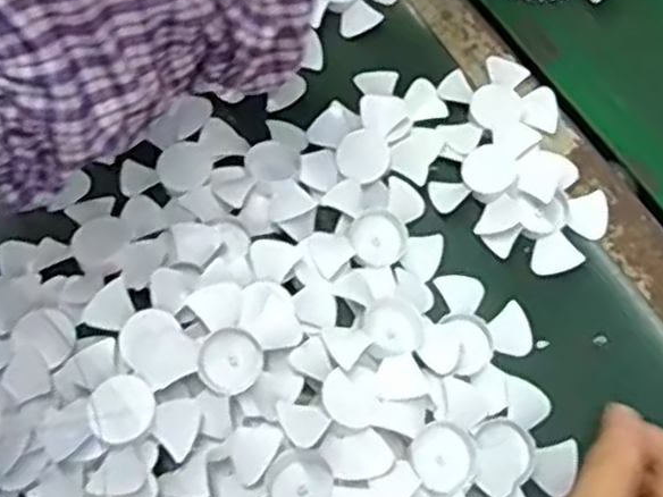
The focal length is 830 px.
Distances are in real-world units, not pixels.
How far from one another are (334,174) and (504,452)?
0.576ft

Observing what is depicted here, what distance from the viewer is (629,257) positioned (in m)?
0.476

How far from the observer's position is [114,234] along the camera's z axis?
47.6 centimetres

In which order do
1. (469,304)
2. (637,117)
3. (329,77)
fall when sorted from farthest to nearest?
(637,117) > (329,77) > (469,304)

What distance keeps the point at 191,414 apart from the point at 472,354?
14.7cm

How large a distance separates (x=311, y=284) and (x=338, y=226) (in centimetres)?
4.1

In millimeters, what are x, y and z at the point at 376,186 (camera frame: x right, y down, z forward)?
(26, -37, 482)

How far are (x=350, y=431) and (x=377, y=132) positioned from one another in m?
0.171

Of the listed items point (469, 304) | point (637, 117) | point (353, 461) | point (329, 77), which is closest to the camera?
point (353, 461)

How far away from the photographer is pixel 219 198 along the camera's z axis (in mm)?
486

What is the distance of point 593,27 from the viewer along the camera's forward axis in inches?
23.15

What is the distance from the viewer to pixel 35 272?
47.2cm

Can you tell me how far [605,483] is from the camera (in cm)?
38.8

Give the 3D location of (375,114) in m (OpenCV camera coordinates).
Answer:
(0.026, -0.081, 0.494)

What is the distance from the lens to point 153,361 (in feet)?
1.423

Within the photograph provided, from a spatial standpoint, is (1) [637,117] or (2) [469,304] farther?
(1) [637,117]

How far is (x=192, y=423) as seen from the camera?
1.405ft

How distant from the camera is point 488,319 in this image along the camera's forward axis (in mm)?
462

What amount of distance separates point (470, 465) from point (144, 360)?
16.9 centimetres

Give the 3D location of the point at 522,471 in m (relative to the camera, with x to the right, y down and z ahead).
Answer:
(0.095, 0.108, 0.430)

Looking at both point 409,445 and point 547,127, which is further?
point 547,127

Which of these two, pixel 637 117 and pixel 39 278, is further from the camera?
pixel 637 117

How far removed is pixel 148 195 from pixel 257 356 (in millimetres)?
124
